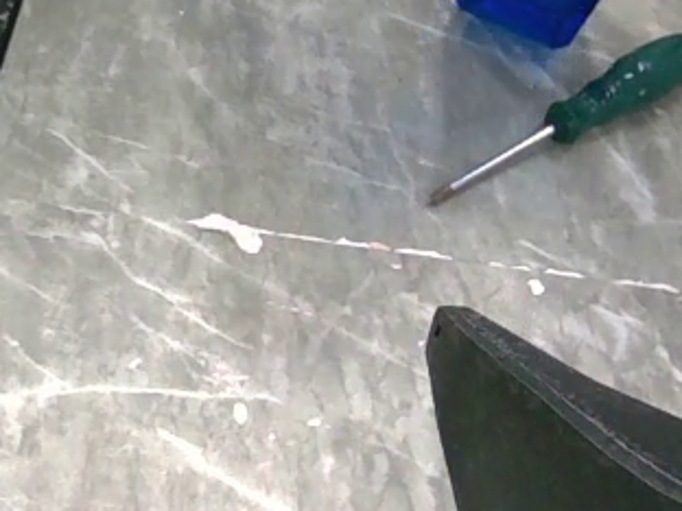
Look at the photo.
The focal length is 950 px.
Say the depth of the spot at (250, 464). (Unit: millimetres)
Looking through the camera, the spot at (250, 464) is about 366 millimetres away.

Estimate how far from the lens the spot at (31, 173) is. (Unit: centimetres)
In this image, the depth of the spot at (31, 173) is roughly 41.2 centimetres.

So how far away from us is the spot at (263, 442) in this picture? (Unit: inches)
The camera is separated from the spot at (263, 442) by 14.6 inches.

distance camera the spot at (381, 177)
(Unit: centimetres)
Relative to the camera, the spot at (381, 177) sits at a depth of 44.4 centimetres.

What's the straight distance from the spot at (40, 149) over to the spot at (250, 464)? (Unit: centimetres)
The straight-line distance between the spot at (40, 149) and the spot at (250, 464) is 17.2 centimetres.

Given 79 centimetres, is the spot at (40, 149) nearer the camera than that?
Yep.

